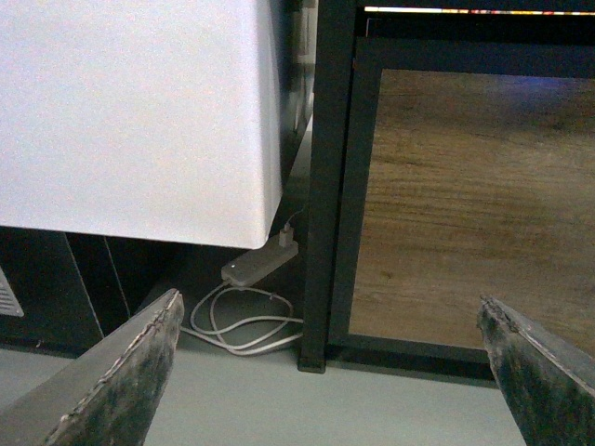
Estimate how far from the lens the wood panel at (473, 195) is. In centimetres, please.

approximately 46.6 centimetres

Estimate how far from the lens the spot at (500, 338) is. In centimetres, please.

approximately 9.0 centimetres

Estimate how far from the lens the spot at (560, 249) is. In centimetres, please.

approximately 48.8 centimetres

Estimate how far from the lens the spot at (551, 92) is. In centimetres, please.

approximately 39.1 centimetres

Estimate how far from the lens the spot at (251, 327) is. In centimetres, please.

approximately 79.7 centimetres

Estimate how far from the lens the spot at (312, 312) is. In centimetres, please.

approximately 63.8 centimetres

